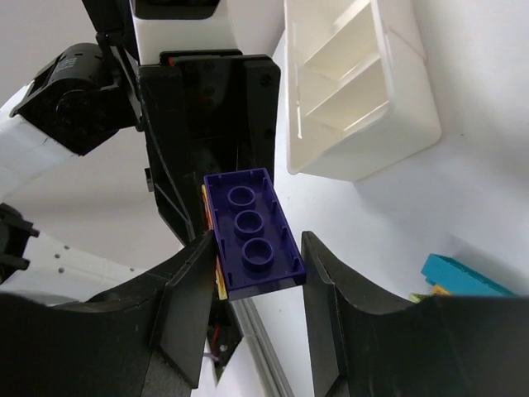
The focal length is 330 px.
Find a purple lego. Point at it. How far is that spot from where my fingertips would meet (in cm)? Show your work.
Where the fingertips would meet: pixel (258, 238), depth ≈ 14.9 cm
Purple lego: pixel (261, 262), depth ≈ 12.5 cm
Forward = object depth - fingertip depth = 12.5 - 14.9 = -2.4 cm
Right of the fingertips ≈ 0.2 cm
Down from the fingertips ≈ 0.6 cm
Distance = √(forward² + right² + down²) = √((-2.4)² + 0.2² + 0.6²) = 2.5 cm
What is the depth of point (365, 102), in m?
0.379
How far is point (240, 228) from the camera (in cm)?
14.5
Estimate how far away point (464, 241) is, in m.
0.277
